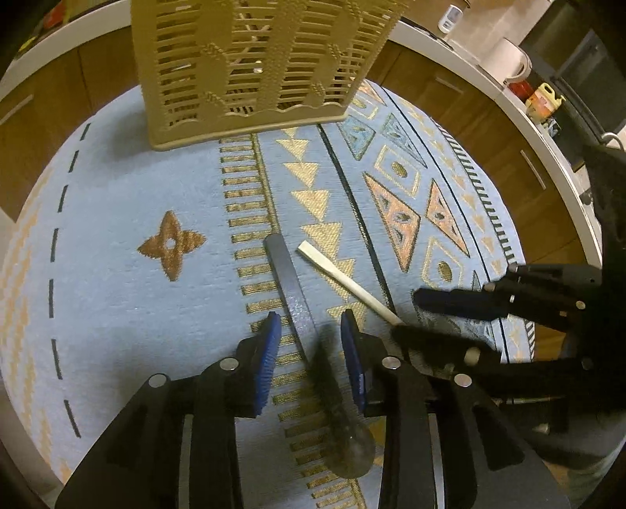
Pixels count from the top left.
Q: how far away is the basket at (250, 67) from the camera in this shot
A: about 114 millimeters
Q: how far away is the dark spoon at (313, 345) from the camera in this shot
A: about 129 millimeters
Q: Need the farther of the point at (412, 94) and the point at (171, 143) from the camera.
A: the point at (412, 94)
Q: Does the point at (415, 318) sit beyond the 300 millimeters mark from the camera? True or false?
A: false
Q: What's the camera's distance to the point at (351, 287)?
A: about 146 millimeters
